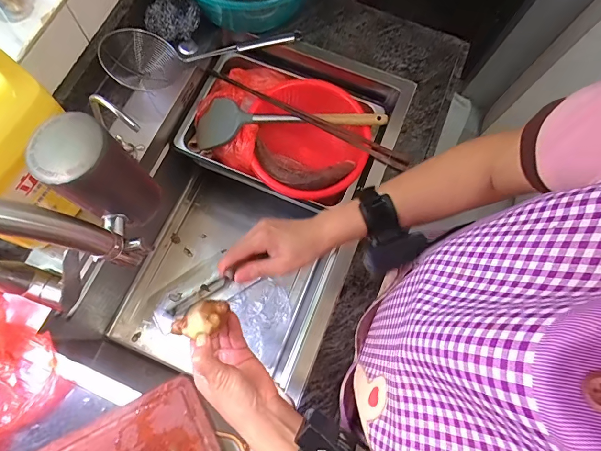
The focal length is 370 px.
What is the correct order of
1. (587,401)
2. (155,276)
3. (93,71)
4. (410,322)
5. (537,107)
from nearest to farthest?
(587,401) → (410,322) → (93,71) → (155,276) → (537,107)

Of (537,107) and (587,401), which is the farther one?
(537,107)

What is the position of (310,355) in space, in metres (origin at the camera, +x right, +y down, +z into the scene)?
(0.018, 0.258, 0.747)

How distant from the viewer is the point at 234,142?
665 mm

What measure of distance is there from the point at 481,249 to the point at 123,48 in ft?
2.105

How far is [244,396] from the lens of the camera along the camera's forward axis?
14.09 inches

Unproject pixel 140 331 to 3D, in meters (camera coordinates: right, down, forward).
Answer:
(-0.317, 0.209, 0.720)

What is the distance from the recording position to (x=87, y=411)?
0.494 meters

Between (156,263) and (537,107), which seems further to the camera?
(537,107)

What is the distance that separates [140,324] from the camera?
2.382 feet

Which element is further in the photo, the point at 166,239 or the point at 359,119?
the point at 166,239

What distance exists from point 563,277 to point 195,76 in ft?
2.151

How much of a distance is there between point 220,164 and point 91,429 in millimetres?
445

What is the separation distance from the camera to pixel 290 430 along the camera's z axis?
1.182ft

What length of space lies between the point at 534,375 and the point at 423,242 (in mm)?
275

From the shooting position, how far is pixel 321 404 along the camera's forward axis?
52.5cm

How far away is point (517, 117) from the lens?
1450 mm

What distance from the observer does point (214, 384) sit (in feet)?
1.156

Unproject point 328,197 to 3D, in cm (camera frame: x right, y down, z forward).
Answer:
(4.7, -5.0, 65.9)

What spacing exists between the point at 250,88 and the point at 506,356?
61.6 cm

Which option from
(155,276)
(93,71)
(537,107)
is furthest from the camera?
(537,107)

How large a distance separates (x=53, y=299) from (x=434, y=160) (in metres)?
0.506

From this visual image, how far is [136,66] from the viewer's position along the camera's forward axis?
641mm
